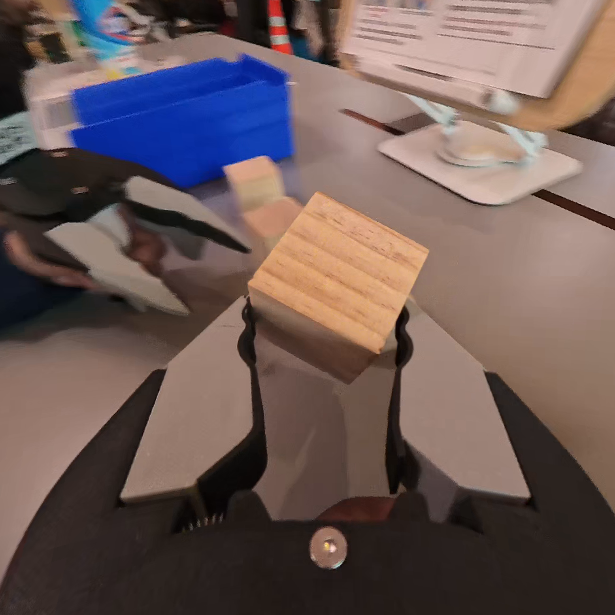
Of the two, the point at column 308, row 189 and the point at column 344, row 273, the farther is the point at column 308, row 189.
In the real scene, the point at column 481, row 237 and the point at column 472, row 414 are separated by 30.7 centimeters, point to point.
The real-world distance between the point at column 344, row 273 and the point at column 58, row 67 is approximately 177.6 centimeters.
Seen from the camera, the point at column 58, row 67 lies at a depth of 133.1 centimeters.
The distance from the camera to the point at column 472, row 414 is 7.3 centimeters.
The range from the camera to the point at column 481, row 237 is 32.7 centimeters.
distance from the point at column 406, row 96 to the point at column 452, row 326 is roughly 59.6 centimeters
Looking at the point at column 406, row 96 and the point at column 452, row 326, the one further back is the point at column 406, row 96.
